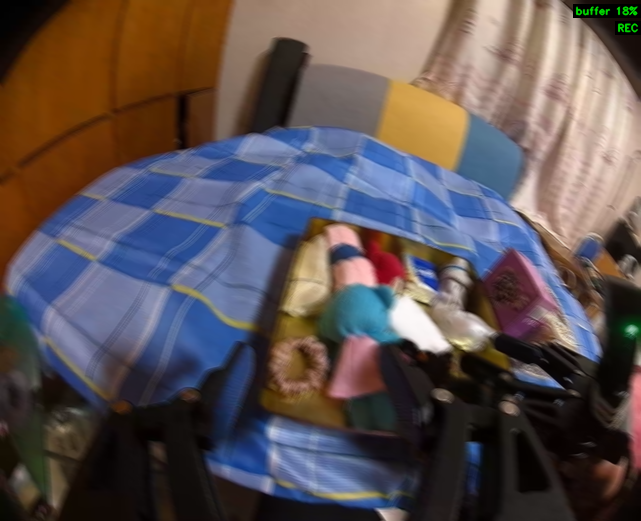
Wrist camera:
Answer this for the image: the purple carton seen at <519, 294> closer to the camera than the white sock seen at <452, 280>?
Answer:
Yes
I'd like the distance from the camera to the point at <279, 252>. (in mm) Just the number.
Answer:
358
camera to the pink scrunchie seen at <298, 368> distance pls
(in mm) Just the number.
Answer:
240
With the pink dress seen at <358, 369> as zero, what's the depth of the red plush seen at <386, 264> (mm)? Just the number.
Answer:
107
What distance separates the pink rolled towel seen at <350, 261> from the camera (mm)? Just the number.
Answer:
302
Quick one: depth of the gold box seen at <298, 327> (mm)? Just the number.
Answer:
275
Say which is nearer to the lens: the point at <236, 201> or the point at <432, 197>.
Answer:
point at <236, 201>
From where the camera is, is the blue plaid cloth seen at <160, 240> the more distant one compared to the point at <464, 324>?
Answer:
Yes
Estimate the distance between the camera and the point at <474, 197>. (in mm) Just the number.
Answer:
756
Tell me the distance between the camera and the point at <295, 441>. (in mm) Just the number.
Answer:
185
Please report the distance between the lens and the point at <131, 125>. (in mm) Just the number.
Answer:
559
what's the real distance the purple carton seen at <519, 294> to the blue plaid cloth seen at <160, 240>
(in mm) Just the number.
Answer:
521
